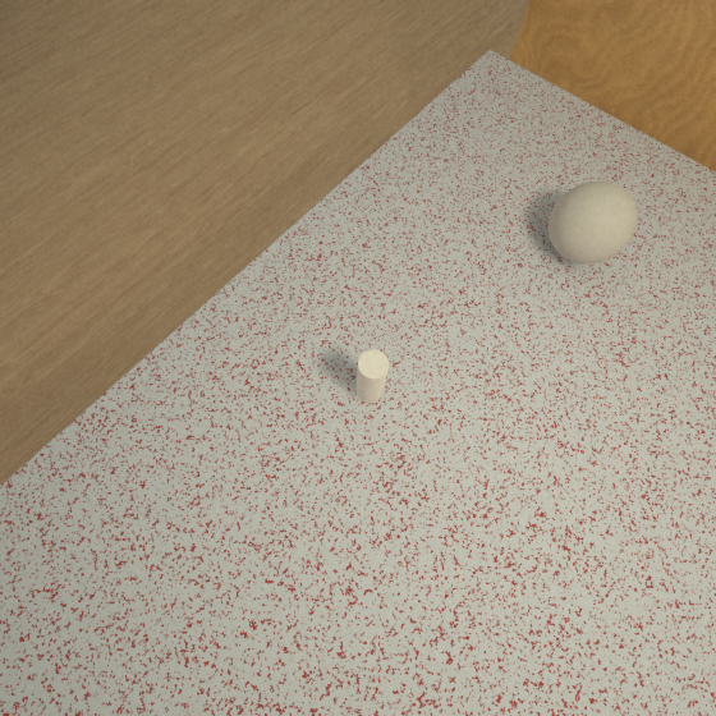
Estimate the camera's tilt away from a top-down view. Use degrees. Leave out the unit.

22

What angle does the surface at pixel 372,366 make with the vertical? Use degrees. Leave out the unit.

90

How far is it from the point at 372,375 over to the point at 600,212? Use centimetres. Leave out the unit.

22.2

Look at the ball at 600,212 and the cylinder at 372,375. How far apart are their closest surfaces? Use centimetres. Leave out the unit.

19.0

